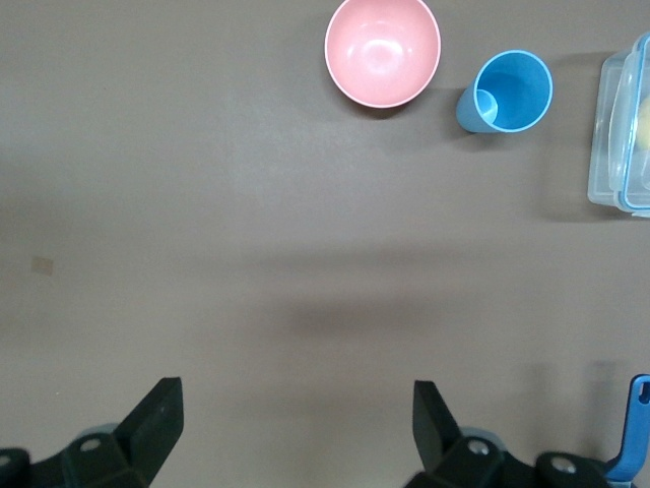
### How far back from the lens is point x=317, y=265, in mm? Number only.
547

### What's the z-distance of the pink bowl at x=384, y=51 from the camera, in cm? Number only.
49.5

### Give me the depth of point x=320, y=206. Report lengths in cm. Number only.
53.5

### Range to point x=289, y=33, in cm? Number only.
50.4

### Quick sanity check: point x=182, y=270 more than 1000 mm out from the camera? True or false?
false

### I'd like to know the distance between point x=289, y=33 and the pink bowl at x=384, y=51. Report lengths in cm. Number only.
12.4

